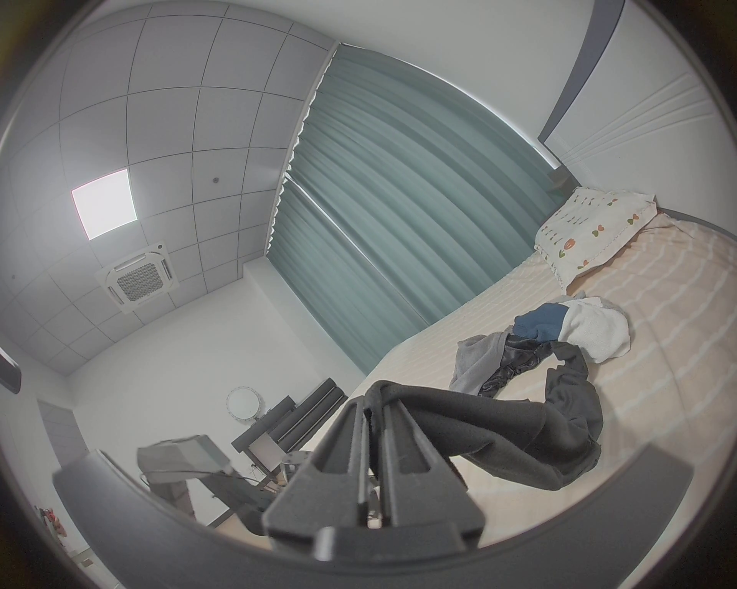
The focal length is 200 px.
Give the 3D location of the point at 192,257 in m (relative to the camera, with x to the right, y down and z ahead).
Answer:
(-2.334, -0.507, 2.079)

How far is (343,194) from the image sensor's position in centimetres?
192.9

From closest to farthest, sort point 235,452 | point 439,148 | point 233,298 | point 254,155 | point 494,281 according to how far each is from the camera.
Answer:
1. point 439,148
2. point 494,281
3. point 254,155
4. point 235,452
5. point 233,298

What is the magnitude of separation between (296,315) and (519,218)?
3.086 meters

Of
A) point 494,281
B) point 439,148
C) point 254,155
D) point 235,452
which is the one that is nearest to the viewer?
point 439,148

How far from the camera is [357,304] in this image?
251.7 centimetres

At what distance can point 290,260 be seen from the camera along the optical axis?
2.984 m

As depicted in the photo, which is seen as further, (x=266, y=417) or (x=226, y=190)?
(x=266, y=417)

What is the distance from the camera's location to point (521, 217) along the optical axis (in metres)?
1.151

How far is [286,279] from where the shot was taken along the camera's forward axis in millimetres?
3285

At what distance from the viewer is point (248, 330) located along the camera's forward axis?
9.544 ft

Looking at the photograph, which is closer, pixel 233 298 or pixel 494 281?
pixel 494 281

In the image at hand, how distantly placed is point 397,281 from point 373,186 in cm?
95.5

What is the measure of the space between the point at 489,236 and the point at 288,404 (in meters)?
2.944

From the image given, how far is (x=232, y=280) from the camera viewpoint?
10.402 ft

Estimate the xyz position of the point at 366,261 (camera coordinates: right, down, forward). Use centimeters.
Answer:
(-1.6, -36.4, 214.0)

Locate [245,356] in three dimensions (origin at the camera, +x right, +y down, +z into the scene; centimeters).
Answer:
(-188.2, 93.7, 268.1)

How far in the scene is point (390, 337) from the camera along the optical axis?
2425mm

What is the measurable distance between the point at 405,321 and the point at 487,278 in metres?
0.994

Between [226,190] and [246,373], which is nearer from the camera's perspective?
[226,190]

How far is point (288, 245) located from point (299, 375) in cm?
202.4

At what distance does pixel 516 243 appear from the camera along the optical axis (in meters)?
1.248

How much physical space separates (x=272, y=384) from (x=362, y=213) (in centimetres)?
266.3
